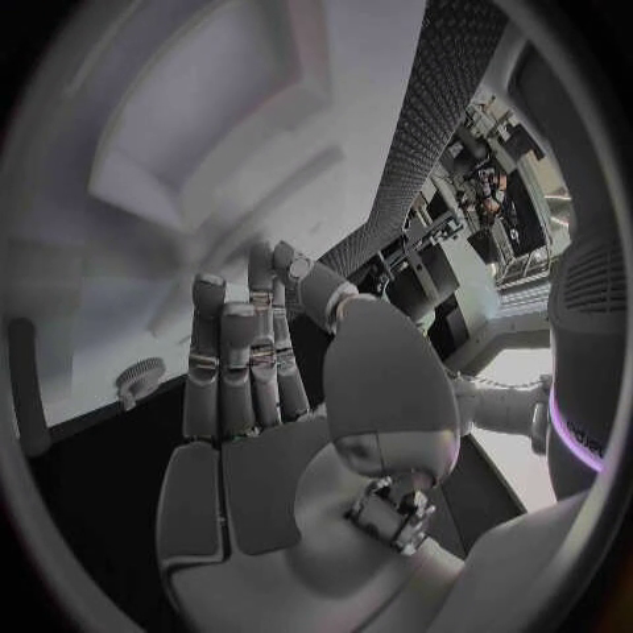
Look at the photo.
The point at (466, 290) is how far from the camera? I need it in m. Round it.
In this image, the depth of the point at (466, 290) is roughly 2.54 meters.
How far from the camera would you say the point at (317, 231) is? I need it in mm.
The range from the camera to the point at (317, 231) is 169 millimeters.
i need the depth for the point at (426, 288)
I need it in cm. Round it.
The point at (426, 288) has a depth from the camera of 105 centimeters.
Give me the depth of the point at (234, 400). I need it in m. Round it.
In this image, the depth of the point at (234, 400) is roughly 0.09 meters.
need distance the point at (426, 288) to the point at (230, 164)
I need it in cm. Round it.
The real-world distance between the point at (426, 288) and the point at (230, 164) is approximately 128 centimeters.
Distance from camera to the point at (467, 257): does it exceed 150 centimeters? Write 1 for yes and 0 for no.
1
